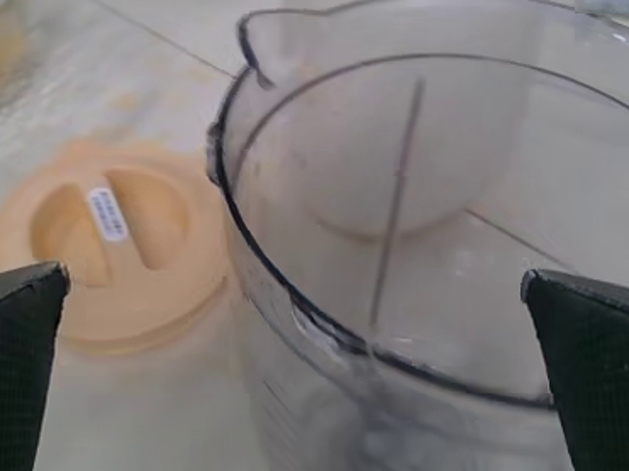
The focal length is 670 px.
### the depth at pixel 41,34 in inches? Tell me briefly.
From where the picture was taken, pixel 41,34 is about 17.2 in away.

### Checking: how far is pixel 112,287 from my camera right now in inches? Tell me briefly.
Pixel 112,287 lies at roughly 10.9 in from the camera.

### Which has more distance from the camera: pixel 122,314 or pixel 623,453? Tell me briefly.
For pixel 623,453 versus pixel 122,314, the deeper object is pixel 122,314.

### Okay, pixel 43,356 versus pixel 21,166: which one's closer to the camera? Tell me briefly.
Looking at pixel 43,356 and pixel 21,166, the camera sits closer to pixel 43,356.

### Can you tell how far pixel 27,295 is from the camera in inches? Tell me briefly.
The range from the camera to pixel 27,295 is 3.2 in.

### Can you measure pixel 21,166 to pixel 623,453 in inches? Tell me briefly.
The 3D distance between pixel 21,166 and pixel 623,453 comes to 13.8 in.

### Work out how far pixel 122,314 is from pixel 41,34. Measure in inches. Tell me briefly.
Going straight from pixel 122,314 to pixel 41,34 covers 10.1 in.

